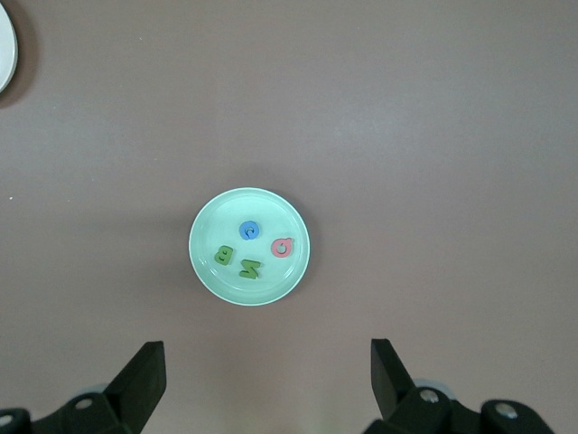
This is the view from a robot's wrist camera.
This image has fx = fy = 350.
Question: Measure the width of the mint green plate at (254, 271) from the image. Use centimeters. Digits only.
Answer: 19.7

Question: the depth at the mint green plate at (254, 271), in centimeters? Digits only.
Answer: 59.6

